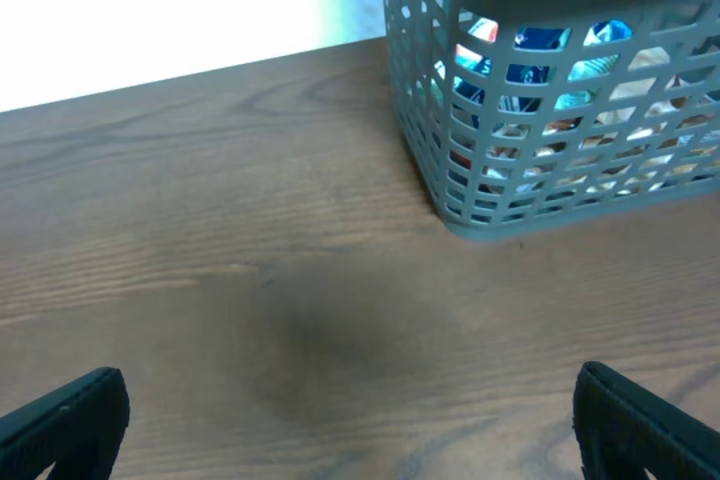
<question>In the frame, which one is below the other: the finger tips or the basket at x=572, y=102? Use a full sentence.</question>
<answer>In the frame, the finger tips are below the basket at x=572, y=102.</answer>
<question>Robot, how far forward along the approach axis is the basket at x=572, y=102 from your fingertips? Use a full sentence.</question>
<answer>The fingertips would come level with the basket at x=572, y=102 after a forward move of 210 millimeters.</answer>
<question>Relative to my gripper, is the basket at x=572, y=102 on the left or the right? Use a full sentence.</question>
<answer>To center on the basket at x=572, y=102, the arm must translate right.</answer>
